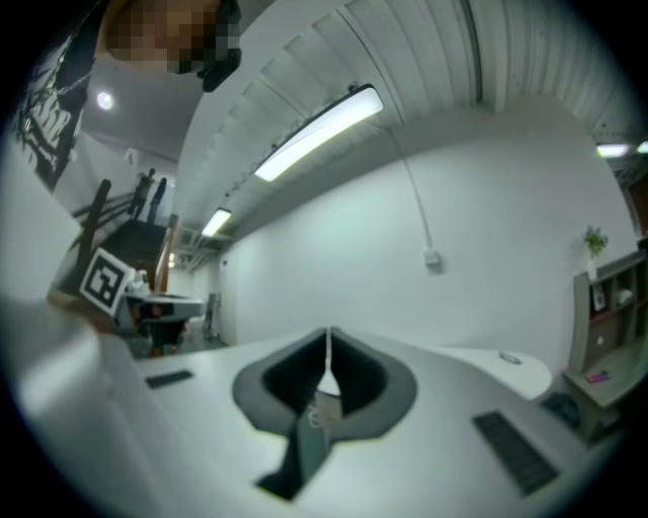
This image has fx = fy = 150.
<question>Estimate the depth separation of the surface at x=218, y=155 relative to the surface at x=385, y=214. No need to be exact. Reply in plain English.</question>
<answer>0.20 m behind.</answer>
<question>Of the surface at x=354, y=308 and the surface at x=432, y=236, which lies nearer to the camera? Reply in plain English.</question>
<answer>the surface at x=432, y=236</answer>
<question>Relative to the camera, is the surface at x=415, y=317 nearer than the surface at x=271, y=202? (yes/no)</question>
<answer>yes</answer>
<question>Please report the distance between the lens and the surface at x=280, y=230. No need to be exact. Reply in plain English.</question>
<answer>The surface at x=280, y=230 sits about 1.94 m away.</answer>
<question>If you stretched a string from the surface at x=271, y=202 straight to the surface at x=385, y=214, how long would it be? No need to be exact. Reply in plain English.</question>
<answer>Best guess: 1.80 m.</answer>
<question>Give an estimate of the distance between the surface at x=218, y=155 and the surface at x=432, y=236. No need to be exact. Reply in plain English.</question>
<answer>Just about 2.19 m.</answer>
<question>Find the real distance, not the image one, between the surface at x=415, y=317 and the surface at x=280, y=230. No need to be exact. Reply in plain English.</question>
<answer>I get 1.75 m.</answer>
